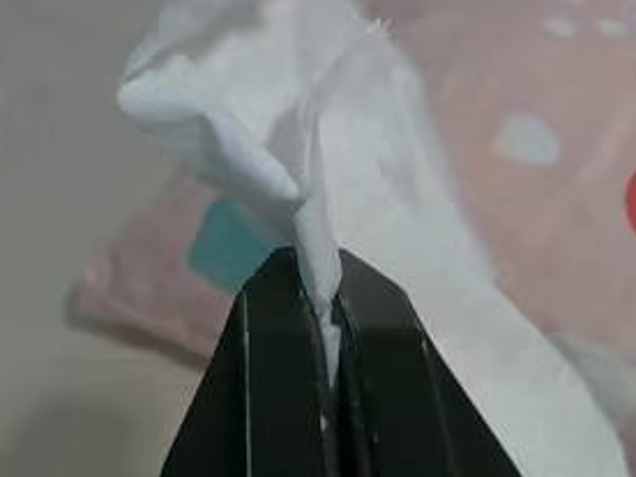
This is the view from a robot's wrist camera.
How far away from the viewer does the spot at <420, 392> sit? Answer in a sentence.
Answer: That's 80 millimeters.
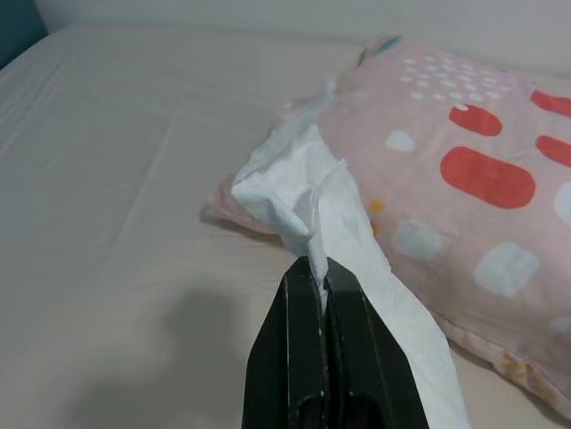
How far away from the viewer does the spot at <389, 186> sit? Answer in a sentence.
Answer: That's 363 millimeters.
